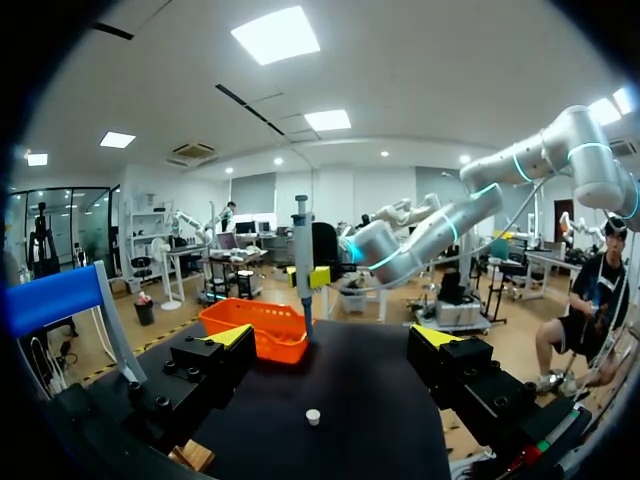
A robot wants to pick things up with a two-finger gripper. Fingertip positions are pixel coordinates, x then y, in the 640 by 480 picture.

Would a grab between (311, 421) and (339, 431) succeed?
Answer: No

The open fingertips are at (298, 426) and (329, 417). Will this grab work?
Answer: Yes

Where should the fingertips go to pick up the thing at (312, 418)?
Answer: [[301, 419], [326, 420]]

